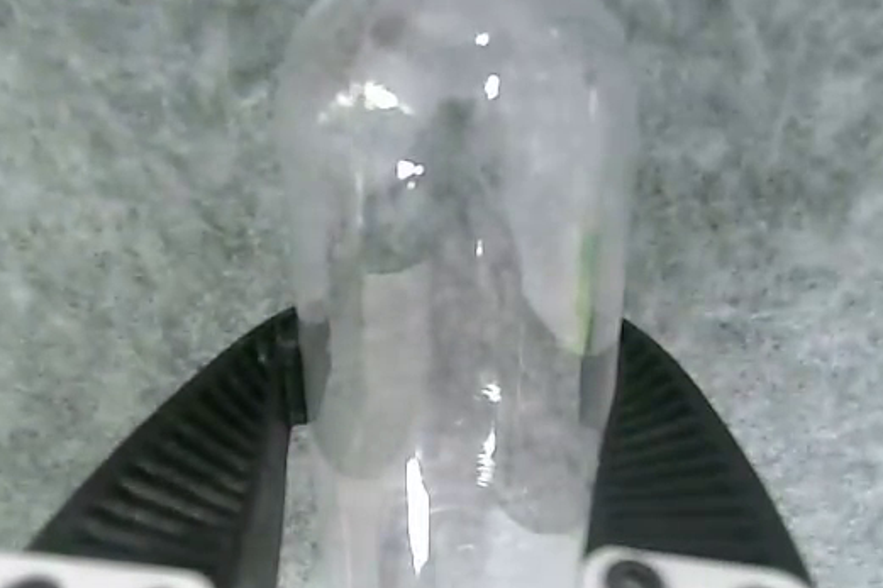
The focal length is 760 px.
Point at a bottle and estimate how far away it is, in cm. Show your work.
Position in the image: (458, 119)
Edge pixels: (290, 208), (627, 208)
Size in the image = 627 - 290 = 337 px
Physical size ≈ 5.2 cm
Depth = focal length * physical size / size in the image = 760 * 5.2 / 337 = 11.7 cm
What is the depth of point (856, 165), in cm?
11.9
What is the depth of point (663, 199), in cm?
12.1
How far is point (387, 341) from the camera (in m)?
0.121
